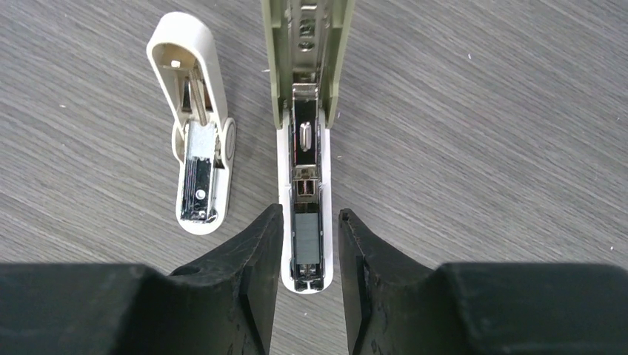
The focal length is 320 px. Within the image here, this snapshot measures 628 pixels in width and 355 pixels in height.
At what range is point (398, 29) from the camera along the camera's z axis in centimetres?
19.4

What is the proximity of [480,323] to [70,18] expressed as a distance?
0.240 m

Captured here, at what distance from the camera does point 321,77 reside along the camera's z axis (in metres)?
0.135

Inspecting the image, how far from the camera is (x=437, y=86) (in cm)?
19.6

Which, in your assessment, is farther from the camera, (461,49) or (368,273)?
(461,49)

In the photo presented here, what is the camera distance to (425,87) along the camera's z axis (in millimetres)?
195

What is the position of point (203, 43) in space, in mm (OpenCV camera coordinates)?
(-43, -52, 122)

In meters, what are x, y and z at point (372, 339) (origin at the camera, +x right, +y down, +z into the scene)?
(0.012, 0.033, 0.066)

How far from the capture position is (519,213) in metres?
0.201

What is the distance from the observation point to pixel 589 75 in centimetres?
20.3

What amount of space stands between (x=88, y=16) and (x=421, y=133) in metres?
0.206

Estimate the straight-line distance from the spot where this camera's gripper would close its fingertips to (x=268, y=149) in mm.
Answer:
58

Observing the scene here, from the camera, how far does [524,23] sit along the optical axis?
7.86 inches

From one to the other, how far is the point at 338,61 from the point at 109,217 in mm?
157

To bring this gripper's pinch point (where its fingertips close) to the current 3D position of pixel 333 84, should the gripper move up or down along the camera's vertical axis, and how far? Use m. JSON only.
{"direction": "up", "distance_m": 0.057}

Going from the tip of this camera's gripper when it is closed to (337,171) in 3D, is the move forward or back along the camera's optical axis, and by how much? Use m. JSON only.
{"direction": "forward", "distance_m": 0.043}

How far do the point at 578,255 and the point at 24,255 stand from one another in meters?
0.337

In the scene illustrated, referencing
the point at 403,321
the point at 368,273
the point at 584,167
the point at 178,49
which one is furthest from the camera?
the point at 584,167

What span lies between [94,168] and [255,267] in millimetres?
153

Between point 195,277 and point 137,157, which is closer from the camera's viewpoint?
point 195,277

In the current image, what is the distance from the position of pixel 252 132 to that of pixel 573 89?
0.205 meters

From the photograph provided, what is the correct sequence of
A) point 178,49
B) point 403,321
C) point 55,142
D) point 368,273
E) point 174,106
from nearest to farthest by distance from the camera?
point 403,321, point 368,273, point 178,49, point 174,106, point 55,142

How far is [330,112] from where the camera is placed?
147 millimetres

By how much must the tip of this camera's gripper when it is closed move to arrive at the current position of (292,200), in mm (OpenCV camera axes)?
(-8, -6, 3)

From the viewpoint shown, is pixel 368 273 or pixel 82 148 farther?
pixel 82 148

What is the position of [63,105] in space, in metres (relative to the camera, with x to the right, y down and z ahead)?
(-0.144, -0.042, 0.181)

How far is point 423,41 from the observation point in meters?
0.195
